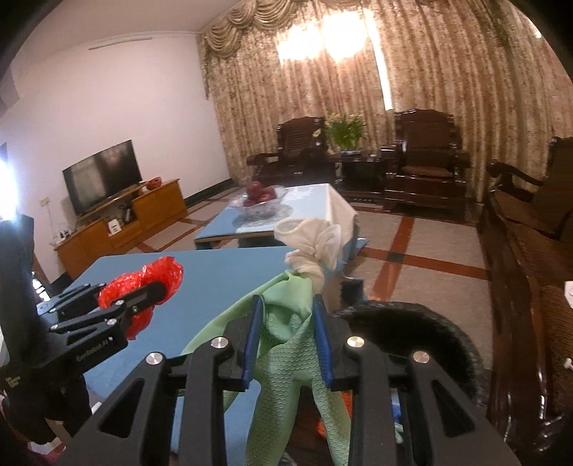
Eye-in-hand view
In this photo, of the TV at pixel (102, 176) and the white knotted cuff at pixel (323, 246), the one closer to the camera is the white knotted cuff.
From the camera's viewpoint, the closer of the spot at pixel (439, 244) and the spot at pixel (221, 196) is the spot at pixel (439, 244).
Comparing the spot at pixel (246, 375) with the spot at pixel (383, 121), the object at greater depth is the spot at pixel (383, 121).
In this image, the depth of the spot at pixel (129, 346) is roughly 0.4 metres.
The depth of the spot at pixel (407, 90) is 1.7 metres.
